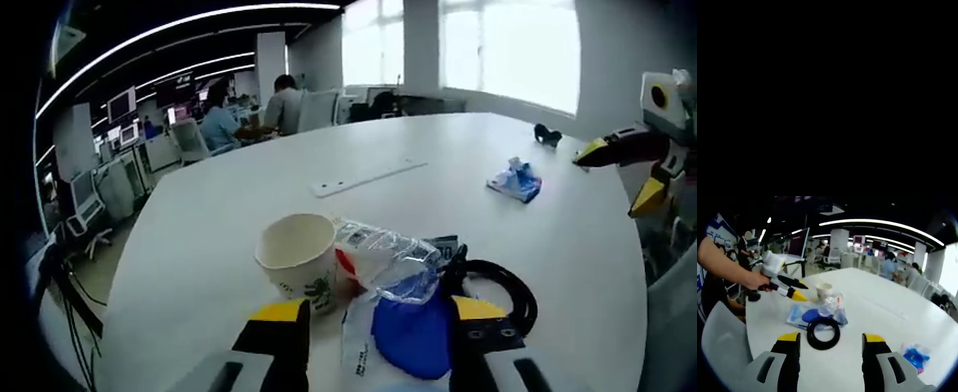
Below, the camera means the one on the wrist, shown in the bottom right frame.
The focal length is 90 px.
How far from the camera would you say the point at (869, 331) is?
About 277 mm.
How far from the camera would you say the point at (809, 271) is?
About 3395 mm.
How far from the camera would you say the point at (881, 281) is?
About 761 mm.
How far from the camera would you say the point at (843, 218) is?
About 3262 mm.
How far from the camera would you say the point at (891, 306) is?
About 406 mm.
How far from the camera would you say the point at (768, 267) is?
About 217 mm.
